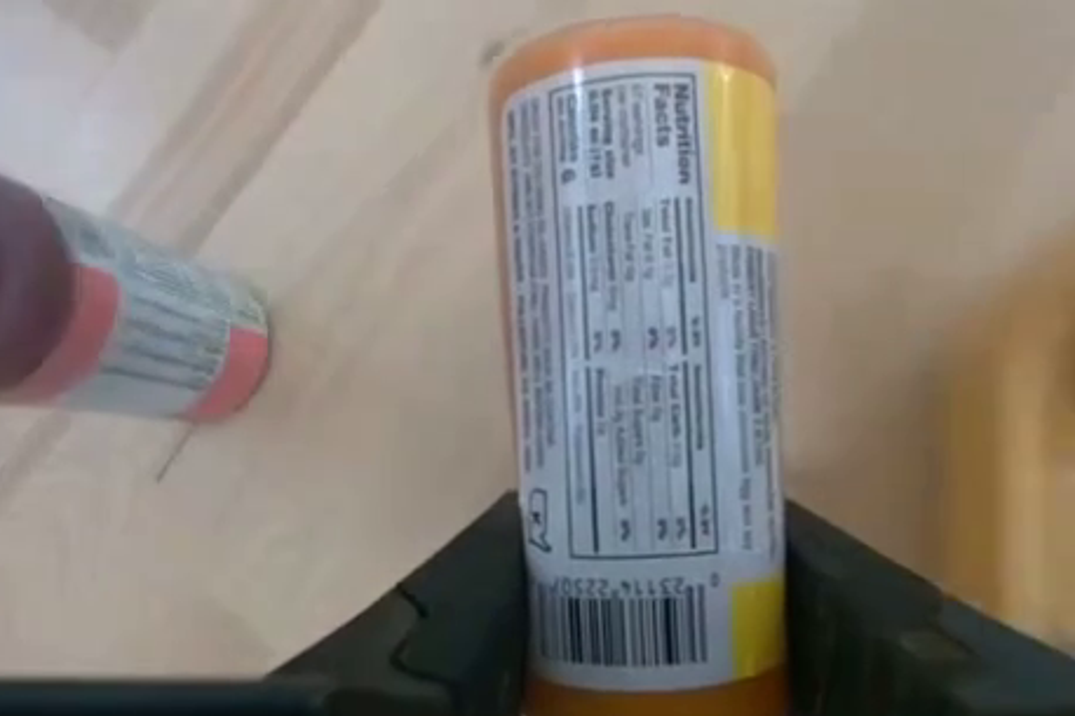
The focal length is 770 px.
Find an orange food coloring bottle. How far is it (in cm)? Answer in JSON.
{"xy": [639, 353], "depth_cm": 8.1}
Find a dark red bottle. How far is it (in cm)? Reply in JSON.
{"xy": [41, 292], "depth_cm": 10.9}
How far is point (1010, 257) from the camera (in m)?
0.170
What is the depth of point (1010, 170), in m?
0.171
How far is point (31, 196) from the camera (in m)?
0.114
